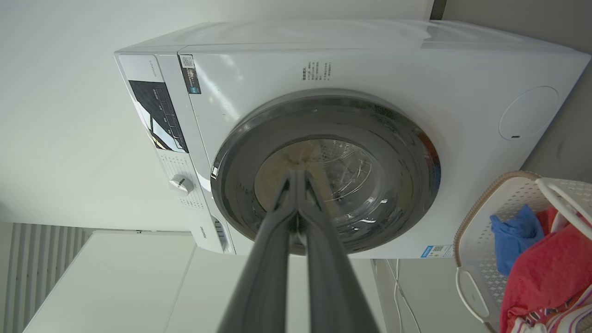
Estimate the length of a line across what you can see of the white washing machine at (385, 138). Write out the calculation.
True span ~ 81.0 cm
Endpoints: (151, 140), (539, 138)
Span in the image = sqrt((539 - 151)**2 + (140 - 138)**2) = 388 px
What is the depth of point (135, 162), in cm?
126.1
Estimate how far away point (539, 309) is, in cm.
33.4
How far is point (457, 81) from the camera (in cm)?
37.8
